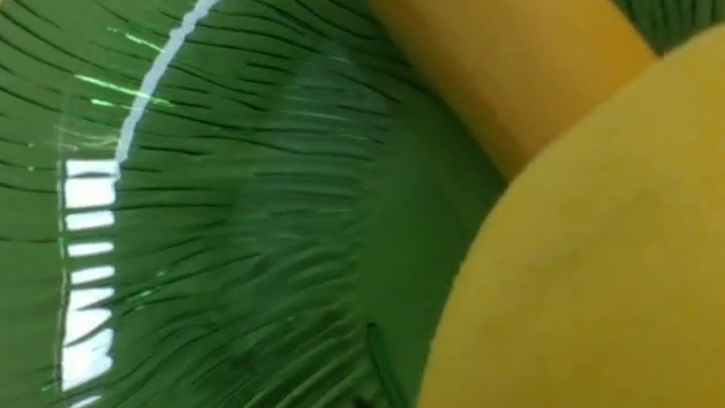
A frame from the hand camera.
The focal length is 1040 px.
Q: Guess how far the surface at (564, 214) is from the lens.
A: About 87 mm from the camera.
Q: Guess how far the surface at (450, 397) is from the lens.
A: About 90 mm from the camera.
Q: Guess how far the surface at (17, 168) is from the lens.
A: About 179 mm from the camera.
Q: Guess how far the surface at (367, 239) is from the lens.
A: About 201 mm from the camera.
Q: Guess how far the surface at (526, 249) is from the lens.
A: About 88 mm from the camera.
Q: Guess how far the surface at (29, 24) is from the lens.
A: About 184 mm from the camera.
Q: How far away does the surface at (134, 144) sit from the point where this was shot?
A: Roughly 192 mm from the viewpoint.
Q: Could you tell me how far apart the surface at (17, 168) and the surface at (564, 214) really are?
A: Roughly 120 mm in a straight line.
